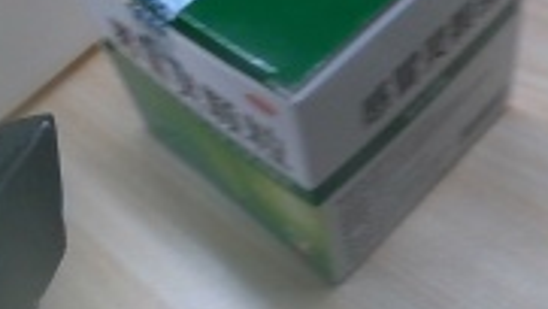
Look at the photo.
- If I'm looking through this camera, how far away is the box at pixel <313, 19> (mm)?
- 121mm
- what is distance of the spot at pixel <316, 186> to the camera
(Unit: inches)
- 5.3in
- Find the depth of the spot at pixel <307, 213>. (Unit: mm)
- 145mm
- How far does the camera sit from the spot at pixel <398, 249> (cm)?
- 17.6cm
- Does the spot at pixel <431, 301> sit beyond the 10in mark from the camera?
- No
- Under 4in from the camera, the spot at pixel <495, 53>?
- No
